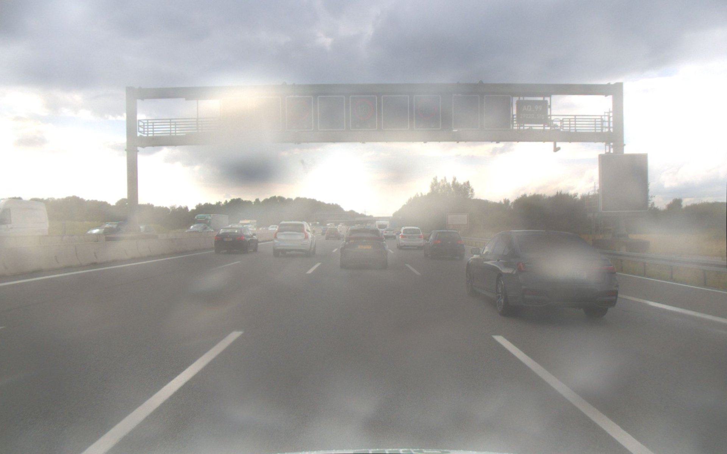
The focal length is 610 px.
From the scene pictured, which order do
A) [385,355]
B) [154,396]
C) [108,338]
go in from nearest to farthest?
[154,396]
[385,355]
[108,338]

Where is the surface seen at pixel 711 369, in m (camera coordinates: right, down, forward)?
(3.93, 1.60, 7.04)

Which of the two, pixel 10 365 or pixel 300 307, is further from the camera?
pixel 300 307

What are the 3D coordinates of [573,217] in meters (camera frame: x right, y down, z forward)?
(3.16, -0.09, 9.46)

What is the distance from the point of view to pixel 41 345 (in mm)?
7878

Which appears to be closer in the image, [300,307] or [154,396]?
[154,396]

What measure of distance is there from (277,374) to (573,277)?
5.05 meters

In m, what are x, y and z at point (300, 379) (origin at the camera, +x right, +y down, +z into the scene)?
(-0.70, 1.51, 6.23)

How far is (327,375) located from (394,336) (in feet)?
8.26

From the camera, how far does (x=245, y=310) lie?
11.6m

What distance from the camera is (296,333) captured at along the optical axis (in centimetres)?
905

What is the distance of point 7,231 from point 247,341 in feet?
82.1

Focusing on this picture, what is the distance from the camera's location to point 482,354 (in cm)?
771

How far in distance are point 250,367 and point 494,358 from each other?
293 centimetres

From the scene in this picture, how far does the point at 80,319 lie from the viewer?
33.6ft

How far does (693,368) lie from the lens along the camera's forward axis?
710 centimetres

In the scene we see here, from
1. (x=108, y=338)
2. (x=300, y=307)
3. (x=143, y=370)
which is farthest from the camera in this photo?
(x=300, y=307)

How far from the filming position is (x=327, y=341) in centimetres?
842

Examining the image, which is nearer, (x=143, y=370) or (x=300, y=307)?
(x=143, y=370)

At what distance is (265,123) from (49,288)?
1965 cm

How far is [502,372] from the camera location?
22.2 feet

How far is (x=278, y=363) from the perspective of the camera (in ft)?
23.2

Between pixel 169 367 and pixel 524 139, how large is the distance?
3002 cm
